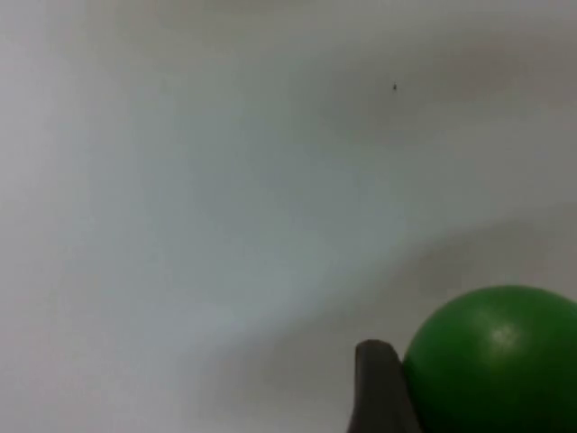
How far apart are the spot at (544,158) and the spot at (363,417) in real space, point to point? [meters] Tell me briefly. -> I'd say 0.109m.
Please report the distance between the lens and the spot at (544,158). [meters] Tell me briefly. -> 0.158m or so.
Say the depth of the spot at (386,142). [meters] Tell me briefly. -> I'd say 0.158m.
Check if the spot at (421,128) is closer to camera than the spot at (363,417). -> no
depth from camera for the spot at (134,218)
[meters] Tell me briefly. -> Estimated at 0.158m.
What's the z-distance of the spot at (370,30) from the camera? [meters] Tell me briefly. -> Roughly 0.159m from the viewpoint.
Depth reading at the spot at (24,267)? [meters] Tell me briefly. -> That's 0.157m.
